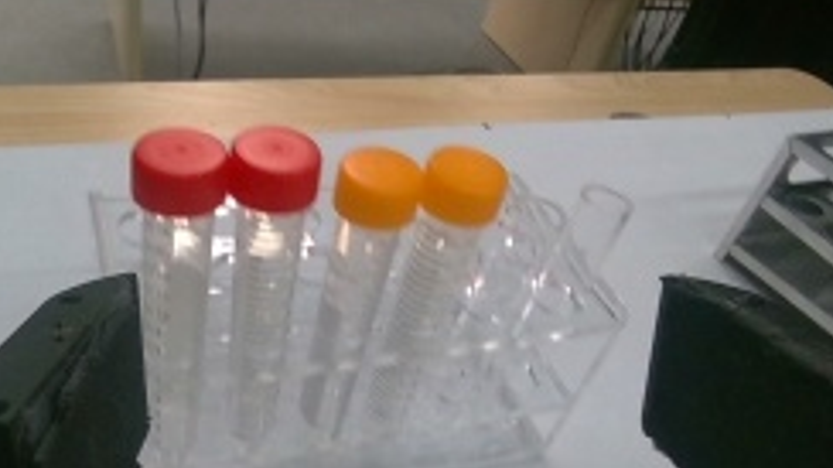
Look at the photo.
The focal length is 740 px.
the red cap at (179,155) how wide 1.9 cm.
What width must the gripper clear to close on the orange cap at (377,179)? 1.9 cm.
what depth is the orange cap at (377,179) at 17.3 cm.
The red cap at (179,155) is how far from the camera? 15.7 cm.
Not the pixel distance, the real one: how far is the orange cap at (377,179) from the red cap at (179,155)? 4.6 cm.
